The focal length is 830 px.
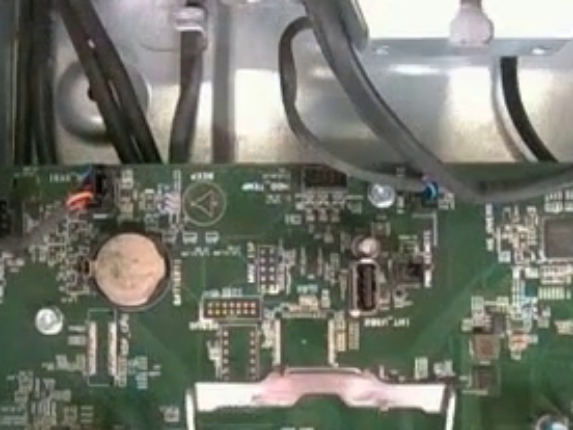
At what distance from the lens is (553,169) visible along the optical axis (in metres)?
0.235

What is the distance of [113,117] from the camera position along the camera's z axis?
0.247 m

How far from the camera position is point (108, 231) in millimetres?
235

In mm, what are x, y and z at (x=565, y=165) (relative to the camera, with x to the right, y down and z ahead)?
(79, -14, 235)

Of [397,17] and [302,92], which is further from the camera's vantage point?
[302,92]

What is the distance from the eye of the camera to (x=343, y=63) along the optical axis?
0.568 ft

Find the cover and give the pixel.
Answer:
[320,395]

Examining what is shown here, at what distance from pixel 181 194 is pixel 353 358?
6.7 centimetres

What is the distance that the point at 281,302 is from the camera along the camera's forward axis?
232mm

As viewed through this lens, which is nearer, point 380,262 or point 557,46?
point 557,46

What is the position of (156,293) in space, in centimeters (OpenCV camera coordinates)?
(-3.6, 2.2, 22.9)

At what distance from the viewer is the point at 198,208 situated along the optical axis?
23.5cm

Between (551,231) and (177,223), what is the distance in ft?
0.348

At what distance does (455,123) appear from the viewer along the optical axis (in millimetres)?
251

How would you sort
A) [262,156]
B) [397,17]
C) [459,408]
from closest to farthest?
[397,17]
[459,408]
[262,156]

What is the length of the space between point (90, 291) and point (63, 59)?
74 mm

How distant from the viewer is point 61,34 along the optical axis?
0.256 meters

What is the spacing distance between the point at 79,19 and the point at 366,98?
10.9 centimetres
